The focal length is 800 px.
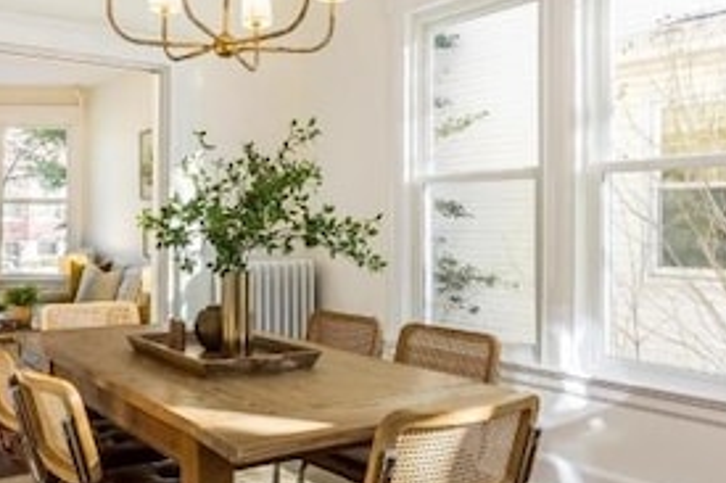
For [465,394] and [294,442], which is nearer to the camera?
[294,442]

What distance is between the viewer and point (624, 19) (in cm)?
350

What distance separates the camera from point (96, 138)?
8126mm

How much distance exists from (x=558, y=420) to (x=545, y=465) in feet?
0.72

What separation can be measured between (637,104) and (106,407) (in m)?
2.46

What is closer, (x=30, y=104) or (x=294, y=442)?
(x=294, y=442)

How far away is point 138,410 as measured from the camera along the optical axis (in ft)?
6.61

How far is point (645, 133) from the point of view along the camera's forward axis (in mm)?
3426

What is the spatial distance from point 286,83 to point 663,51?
246cm

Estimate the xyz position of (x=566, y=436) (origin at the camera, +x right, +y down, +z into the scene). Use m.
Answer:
(0.87, 0.85, 3.62)

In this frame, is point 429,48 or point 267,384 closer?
point 267,384

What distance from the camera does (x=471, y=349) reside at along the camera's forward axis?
2674mm

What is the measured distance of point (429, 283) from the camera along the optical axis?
174 inches

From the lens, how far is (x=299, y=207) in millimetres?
2351

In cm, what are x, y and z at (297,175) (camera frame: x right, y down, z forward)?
(-19, -19, 226)

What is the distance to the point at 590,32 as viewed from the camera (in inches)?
140

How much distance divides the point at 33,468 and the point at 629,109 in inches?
106

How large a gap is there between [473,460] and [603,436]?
1.89 m

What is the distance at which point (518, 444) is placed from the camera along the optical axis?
190 centimetres

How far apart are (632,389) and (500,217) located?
1.05m

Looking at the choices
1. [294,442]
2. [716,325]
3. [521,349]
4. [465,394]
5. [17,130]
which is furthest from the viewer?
[17,130]

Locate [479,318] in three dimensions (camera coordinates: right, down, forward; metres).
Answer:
(0.57, 0.38, 4.16)

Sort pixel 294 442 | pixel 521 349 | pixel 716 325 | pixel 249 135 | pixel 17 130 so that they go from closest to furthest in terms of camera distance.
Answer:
pixel 294 442 → pixel 716 325 → pixel 521 349 → pixel 249 135 → pixel 17 130
